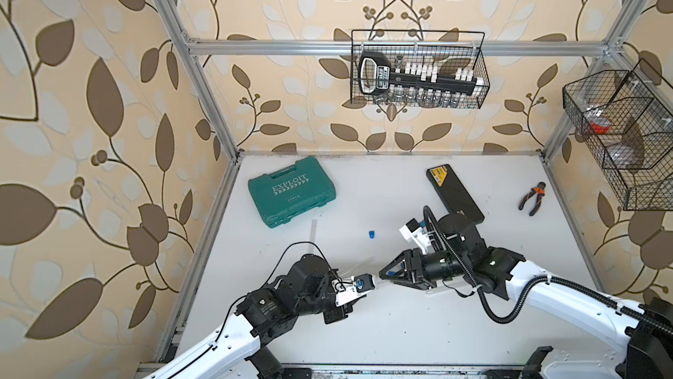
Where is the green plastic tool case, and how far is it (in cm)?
(280, 195), 104.8 cm
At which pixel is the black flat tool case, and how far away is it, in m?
(448, 188), 1.107 m
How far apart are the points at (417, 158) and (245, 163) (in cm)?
63.6
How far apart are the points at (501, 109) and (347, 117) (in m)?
0.521
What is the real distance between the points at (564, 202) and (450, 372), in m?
0.722
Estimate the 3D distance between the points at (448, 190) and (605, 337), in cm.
67.8
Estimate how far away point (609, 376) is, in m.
0.496
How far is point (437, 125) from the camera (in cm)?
117.0
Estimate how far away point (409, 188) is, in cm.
112.2
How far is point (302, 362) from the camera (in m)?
0.796
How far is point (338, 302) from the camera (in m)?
0.670
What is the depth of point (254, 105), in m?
1.105
